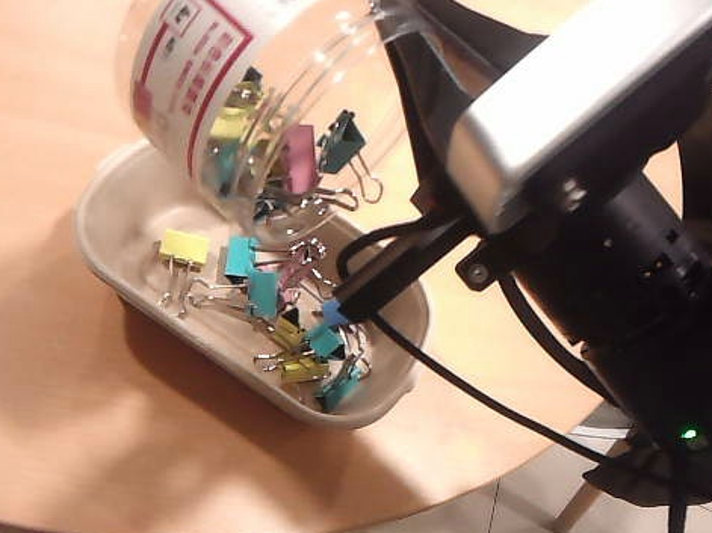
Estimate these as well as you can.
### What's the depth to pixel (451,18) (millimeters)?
Somewhere near 234 millimeters.

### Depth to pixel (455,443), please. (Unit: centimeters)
Looks like 39.0 centimeters.

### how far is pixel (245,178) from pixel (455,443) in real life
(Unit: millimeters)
That's roughly 223 millimeters.

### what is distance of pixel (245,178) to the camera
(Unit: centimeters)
Close to 23.7 centimeters.

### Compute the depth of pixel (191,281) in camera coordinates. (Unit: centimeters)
Roughly 38.0 centimeters.

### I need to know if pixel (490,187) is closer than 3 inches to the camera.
no

